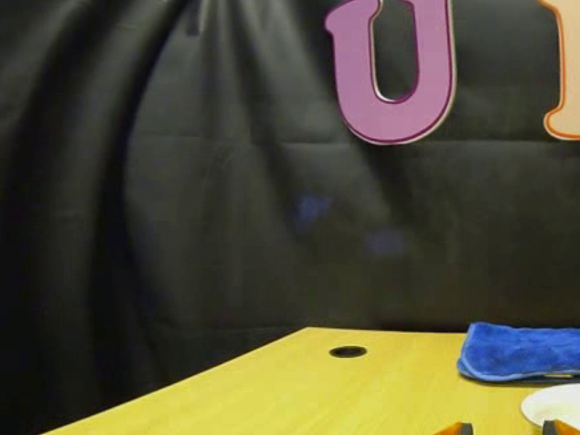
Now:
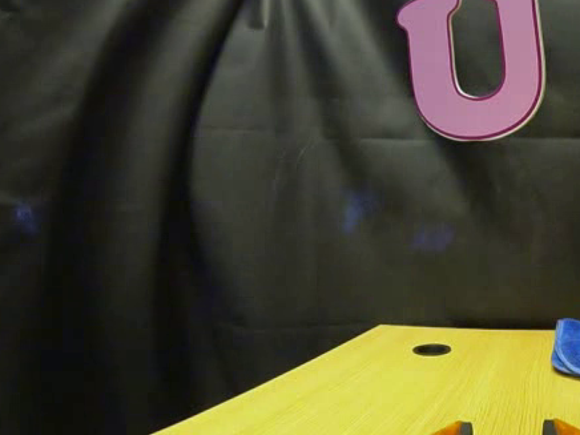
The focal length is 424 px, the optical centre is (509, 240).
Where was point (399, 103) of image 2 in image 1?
[324, 107]
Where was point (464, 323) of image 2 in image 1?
[382, 326]
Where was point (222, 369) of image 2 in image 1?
[158, 369]
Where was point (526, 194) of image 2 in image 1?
[441, 197]
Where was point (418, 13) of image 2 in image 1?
[343, 18]
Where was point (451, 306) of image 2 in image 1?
[371, 309]
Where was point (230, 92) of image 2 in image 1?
[164, 99]
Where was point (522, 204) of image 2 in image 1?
[437, 206]
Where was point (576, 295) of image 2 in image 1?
[491, 298]
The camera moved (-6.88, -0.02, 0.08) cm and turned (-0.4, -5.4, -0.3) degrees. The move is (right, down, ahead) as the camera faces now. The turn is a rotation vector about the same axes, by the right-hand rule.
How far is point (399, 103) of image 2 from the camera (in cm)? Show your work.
Match in image 1: (324, 107)
Lens distortion: too large to triangulate
Depth ~ 65.7 cm
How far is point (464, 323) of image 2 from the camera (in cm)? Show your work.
Match in image 1: (382, 326)
Lens distortion: too large to triangulate
Depth ~ 68.9 cm
